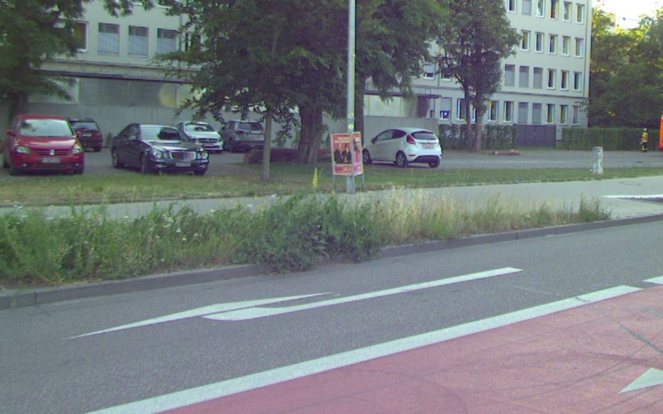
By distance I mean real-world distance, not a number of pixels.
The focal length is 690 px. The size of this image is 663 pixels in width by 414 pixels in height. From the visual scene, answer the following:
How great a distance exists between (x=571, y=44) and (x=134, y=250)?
6321 centimetres

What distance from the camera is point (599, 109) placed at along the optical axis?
59.0 metres

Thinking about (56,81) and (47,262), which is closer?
(47,262)

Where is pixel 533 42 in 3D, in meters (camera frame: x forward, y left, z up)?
(61.18, -18.56, 14.49)

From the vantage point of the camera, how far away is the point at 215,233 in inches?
340

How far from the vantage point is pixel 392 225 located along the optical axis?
377 inches

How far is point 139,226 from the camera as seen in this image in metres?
8.19

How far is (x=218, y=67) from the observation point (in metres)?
19.0

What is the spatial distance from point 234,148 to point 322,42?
17835 mm

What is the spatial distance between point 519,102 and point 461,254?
55.3 m

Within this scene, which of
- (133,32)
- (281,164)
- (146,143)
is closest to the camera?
(146,143)

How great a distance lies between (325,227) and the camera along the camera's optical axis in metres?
8.61

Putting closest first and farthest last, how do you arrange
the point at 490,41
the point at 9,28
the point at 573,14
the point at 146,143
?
the point at 146,143, the point at 9,28, the point at 490,41, the point at 573,14

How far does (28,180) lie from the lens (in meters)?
16.4

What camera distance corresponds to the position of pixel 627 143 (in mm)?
55016

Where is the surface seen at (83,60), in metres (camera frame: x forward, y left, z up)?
(43.46, 15.06, 8.72)

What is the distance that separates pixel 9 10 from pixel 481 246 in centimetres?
2692

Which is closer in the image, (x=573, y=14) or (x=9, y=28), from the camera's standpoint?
(x=9, y=28)

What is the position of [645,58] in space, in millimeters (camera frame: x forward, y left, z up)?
(70400, -33644, 15167)

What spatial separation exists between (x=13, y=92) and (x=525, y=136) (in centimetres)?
3364

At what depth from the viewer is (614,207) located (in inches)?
533

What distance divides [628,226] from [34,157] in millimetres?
14571

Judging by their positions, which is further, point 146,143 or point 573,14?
point 573,14
